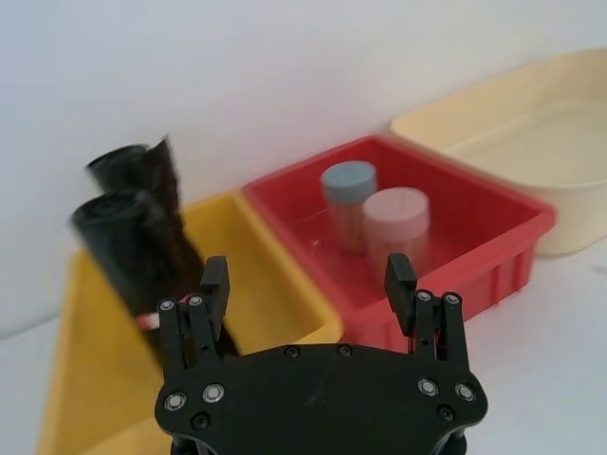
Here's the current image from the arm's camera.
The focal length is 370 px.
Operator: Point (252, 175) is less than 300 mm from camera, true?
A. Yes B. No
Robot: B
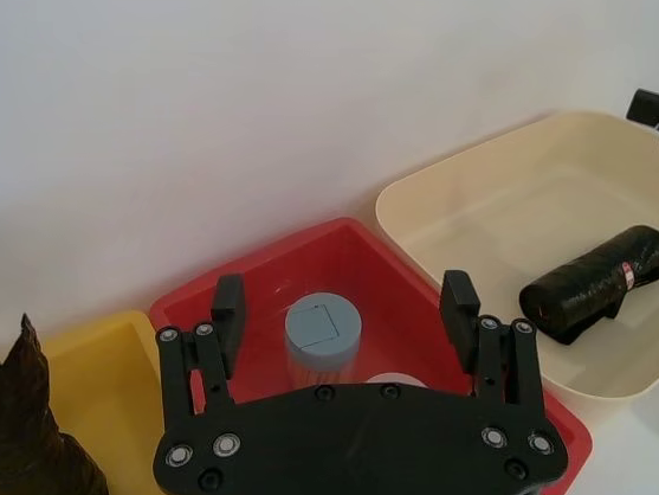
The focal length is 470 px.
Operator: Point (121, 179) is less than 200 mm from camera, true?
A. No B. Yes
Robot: A
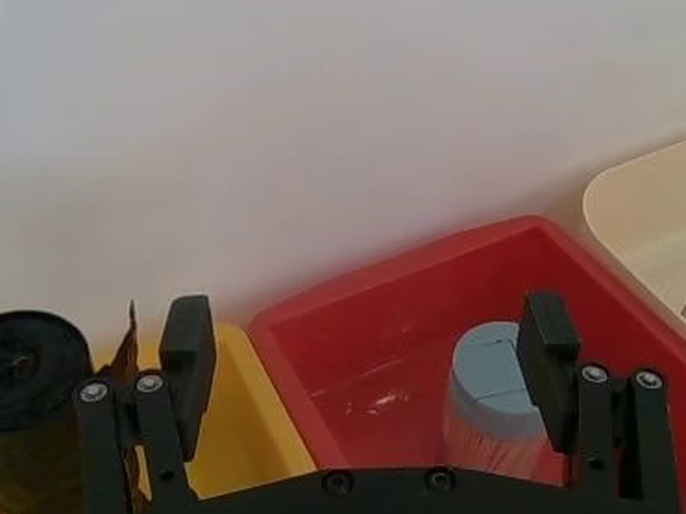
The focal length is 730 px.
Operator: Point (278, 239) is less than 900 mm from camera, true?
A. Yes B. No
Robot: A
